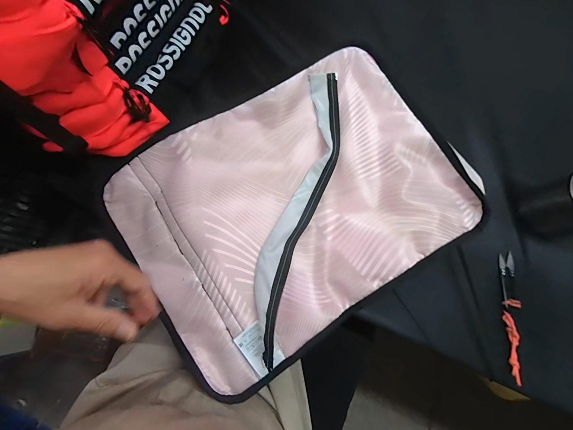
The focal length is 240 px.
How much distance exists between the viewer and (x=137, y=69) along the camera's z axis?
41.6cm

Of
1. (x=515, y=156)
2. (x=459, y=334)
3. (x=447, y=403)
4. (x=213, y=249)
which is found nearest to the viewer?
(x=213, y=249)

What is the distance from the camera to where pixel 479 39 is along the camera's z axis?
568mm

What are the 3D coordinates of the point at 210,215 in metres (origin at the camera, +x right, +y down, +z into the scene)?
(-0.107, 0.001, 0.343)

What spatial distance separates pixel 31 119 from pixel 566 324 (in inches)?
37.14

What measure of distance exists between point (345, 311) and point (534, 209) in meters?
0.377

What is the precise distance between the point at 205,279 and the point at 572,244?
60.3 centimetres

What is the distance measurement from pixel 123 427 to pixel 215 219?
230 mm

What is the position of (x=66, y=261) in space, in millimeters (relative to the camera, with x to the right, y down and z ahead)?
(-190, 40, 211)

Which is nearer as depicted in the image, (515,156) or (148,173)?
(148,173)

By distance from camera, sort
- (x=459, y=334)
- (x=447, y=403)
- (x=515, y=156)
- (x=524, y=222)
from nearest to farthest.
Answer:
1. (x=459, y=334)
2. (x=524, y=222)
3. (x=515, y=156)
4. (x=447, y=403)

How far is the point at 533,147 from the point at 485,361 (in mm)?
420

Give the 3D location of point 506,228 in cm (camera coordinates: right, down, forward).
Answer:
(38.4, 2.3, 42.4)

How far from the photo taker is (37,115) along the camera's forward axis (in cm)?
39.2

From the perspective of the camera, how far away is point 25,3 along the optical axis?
0.831ft

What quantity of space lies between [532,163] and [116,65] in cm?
75.5

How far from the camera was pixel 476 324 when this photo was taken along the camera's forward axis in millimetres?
391

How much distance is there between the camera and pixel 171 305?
0.340 m

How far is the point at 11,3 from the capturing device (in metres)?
0.245

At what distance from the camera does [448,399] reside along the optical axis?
3.661 feet

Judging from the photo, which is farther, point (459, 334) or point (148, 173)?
point (459, 334)

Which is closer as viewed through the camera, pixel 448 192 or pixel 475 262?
pixel 448 192

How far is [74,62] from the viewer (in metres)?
0.331
